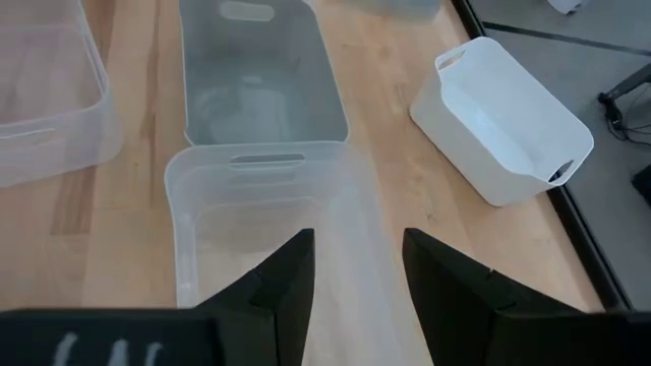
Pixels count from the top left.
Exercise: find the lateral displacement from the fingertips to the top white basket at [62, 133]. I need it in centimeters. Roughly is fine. Left by 21 cm
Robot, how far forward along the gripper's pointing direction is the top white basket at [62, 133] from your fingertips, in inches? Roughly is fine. 6 in
